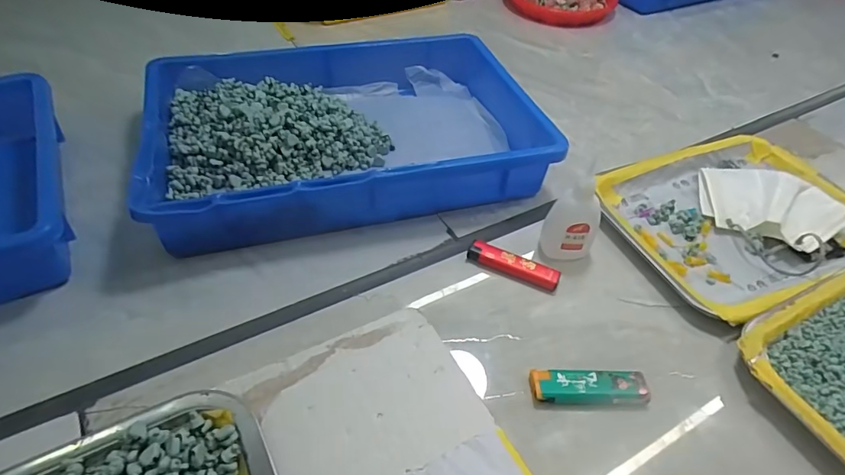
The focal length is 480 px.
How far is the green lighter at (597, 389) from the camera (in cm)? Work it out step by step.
Edge pixels: (530, 386), (648, 387)
True size ≈ 8.2 cm
Size in the image = √((648 - 530)² + (387 - 386)²) = 118 px
Distance = focal length · true size / size in the image = 480 · 8.2 / 118 = 33.4 cm
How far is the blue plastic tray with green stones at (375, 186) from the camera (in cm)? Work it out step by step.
Edge pixels: (130, 172), (567, 138)
True size ≈ 44.6 cm
Size in the image = √((567 - 130)² + (172 - 138)²) = 438 px
Distance = focal length · true size / size in the image = 480 · 44.6 / 438 = 48.9 cm
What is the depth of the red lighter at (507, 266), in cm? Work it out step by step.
Edge pixels: (468, 248), (558, 283)
True size ≈ 8.2 cm
Size in the image = √((558 - 468)² + (283 - 248)²) = 97 px
Distance = focal length · true size / size in the image = 480 · 8.2 / 97 = 40.6 cm
